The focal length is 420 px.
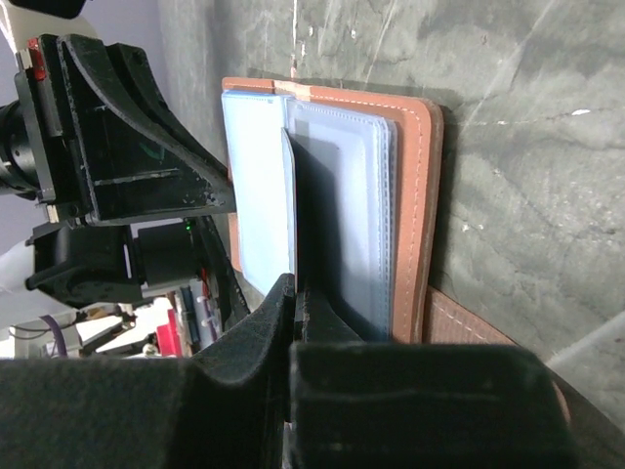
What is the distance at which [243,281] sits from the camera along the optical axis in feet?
1.047

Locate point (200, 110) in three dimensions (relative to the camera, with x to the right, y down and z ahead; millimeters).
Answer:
(-96, -107, 366)

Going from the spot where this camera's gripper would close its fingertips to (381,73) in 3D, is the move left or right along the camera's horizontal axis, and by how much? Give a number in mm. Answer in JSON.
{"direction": "right", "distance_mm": 20}

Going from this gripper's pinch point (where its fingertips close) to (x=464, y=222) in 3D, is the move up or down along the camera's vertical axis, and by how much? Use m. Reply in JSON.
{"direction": "up", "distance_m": 0.020}

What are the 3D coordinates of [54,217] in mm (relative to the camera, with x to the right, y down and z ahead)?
(-138, -9, 226)

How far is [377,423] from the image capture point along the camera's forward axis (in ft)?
0.103

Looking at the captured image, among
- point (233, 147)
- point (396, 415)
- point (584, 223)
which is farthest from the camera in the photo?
point (233, 147)

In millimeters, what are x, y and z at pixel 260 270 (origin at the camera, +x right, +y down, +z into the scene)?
(-25, 17, 205)

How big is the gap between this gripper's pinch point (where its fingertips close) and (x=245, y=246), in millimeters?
75

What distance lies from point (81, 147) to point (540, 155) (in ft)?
0.745

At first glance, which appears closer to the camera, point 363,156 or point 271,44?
point 363,156

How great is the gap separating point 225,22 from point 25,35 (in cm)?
10.2

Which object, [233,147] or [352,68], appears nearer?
[352,68]

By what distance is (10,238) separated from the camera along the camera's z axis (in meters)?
0.642

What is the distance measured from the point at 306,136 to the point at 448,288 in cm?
6.7

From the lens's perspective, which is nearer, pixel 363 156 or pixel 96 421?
pixel 96 421

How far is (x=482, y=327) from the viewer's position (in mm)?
83

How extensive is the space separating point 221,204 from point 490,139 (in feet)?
0.562

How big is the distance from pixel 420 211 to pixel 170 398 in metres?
0.066

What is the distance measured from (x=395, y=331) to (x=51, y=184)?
20.8 centimetres

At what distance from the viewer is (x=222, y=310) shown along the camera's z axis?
39.2 cm

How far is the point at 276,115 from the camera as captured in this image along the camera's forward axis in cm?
15.4

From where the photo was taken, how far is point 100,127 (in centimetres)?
23.1

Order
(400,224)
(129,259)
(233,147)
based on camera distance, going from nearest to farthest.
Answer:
(400,224)
(233,147)
(129,259)

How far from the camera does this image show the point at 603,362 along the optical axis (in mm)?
61

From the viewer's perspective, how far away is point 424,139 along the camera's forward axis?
0.271 feet

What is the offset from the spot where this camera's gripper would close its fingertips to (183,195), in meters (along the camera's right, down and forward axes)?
(-0.066, -0.039, 0.081)
